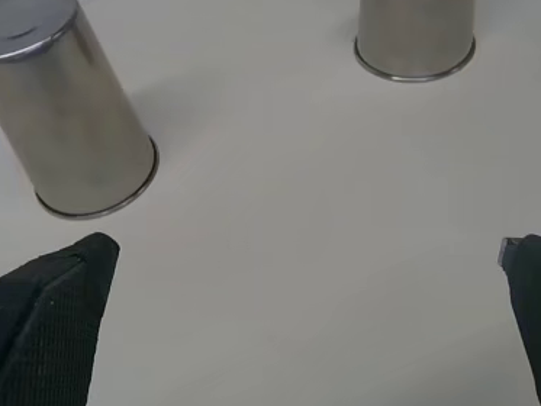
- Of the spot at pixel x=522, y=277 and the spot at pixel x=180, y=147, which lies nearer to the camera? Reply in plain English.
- Looks like the spot at pixel x=522, y=277.
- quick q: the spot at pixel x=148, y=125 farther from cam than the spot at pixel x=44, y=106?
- Yep
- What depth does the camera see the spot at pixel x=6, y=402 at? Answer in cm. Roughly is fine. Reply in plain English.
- Roughly 6 cm from the viewpoint.
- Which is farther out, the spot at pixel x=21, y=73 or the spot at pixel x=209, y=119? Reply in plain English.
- The spot at pixel x=209, y=119 is further away.
